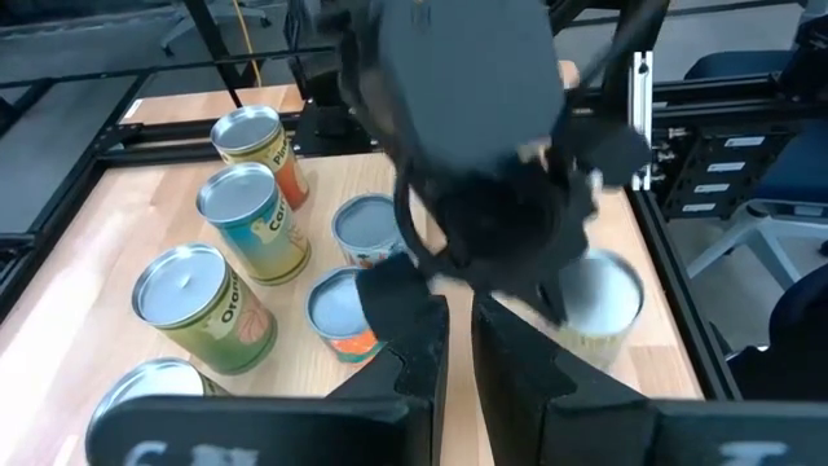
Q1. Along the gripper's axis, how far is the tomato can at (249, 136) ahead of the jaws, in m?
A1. 0.310

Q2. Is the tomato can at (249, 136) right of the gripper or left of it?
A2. left

